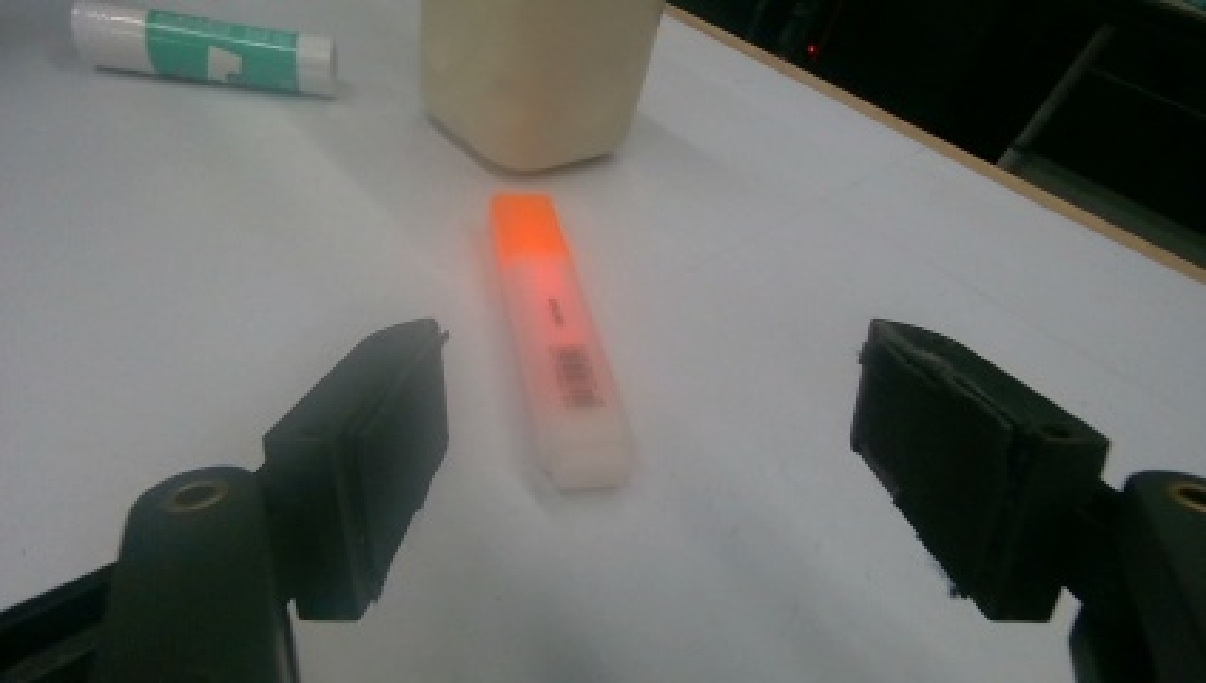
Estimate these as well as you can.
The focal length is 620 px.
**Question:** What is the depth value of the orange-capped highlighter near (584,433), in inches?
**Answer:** About 6.2 in

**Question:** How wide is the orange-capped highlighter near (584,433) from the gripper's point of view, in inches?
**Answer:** About 0.9 in

